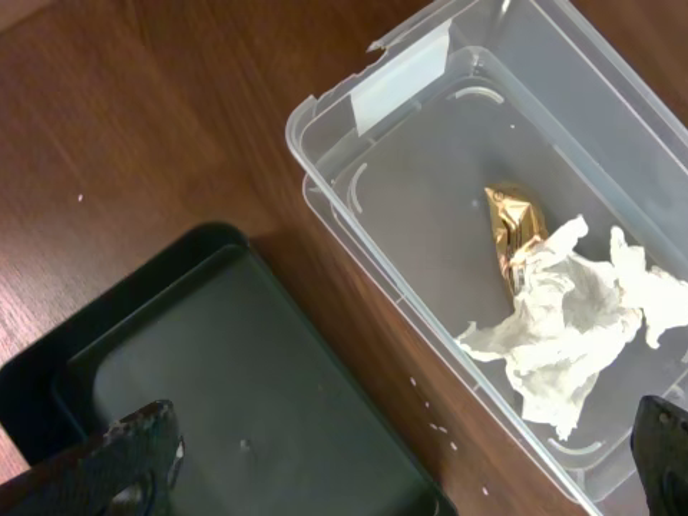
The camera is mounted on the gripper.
If I add a logo on one half, which half keeps it off the gold wrapper located at <516, 217>, left or right? Answer: left
Suppose the image is mirrored across its horizontal midline. Is the shallow black tray located at <198, 337> then left or right of centre? Answer: left
Pushing the gold wrapper located at <516, 217> from its left side in the image, would it travel toward the edge or the middle of the photo? Answer: the edge
If this photo were printed on thin paper, held up to a light and viewed from the back, on which side would the shallow black tray located at <198, 337> be: left or right? Answer: right
